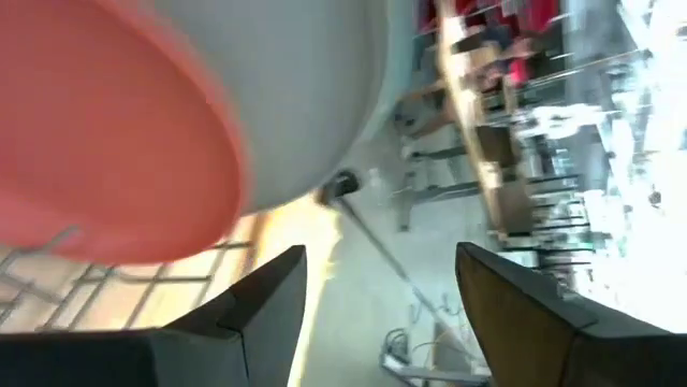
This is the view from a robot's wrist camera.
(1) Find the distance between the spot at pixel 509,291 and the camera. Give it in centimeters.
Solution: 7.5 cm
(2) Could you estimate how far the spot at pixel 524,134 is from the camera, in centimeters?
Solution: 296.7 cm
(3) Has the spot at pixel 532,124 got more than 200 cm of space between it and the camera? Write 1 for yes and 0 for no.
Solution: 1
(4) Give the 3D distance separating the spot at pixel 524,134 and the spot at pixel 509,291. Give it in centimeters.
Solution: 330.4 cm
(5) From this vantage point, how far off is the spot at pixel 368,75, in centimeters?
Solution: 18.6 cm
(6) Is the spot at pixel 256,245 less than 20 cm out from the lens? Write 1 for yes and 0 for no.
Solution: 0
